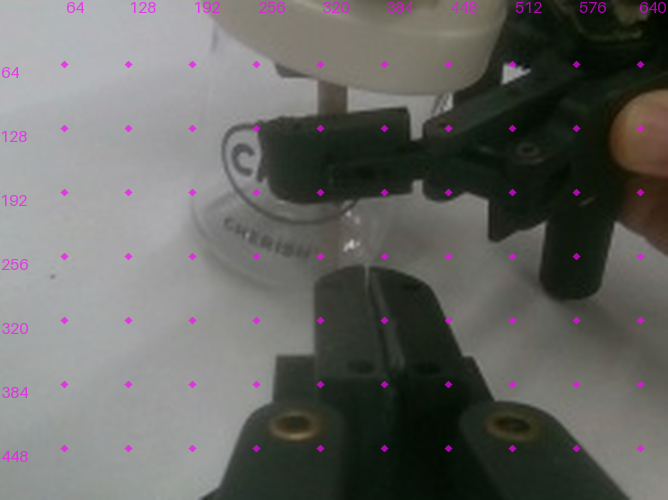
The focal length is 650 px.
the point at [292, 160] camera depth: 16.2 cm
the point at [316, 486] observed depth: 6.2 cm
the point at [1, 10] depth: 31.8 cm
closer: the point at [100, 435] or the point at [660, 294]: The point at [100, 435]
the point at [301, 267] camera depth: 20.7 cm
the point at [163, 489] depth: 15.8 cm
